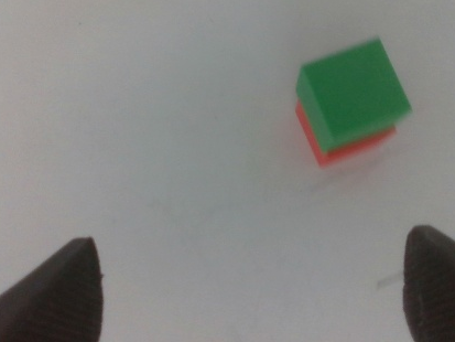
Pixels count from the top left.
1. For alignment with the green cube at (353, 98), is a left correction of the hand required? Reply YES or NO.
NO.
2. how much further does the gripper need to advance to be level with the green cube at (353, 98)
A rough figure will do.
About 17 cm, forward only.
